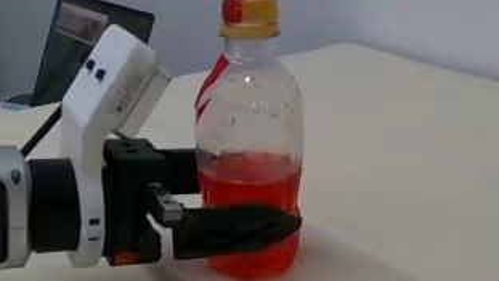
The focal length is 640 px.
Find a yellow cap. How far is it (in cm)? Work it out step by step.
Location: (249, 13)
Edges: (223, 15), (276, 15)
Size in the image = 276 − 223 = 53 px
True size ≈ 2.7 cm
Depth = focal length × true size ÷ size in the image = 640 × 2.7 ÷ 53 = 32.6 cm
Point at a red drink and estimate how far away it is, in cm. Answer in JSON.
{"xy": [249, 177], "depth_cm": 33.5}
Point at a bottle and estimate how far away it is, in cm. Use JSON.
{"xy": [249, 106], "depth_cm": 32.2}
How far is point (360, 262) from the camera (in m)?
0.403
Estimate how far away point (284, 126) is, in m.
0.332
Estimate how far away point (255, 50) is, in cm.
32.0
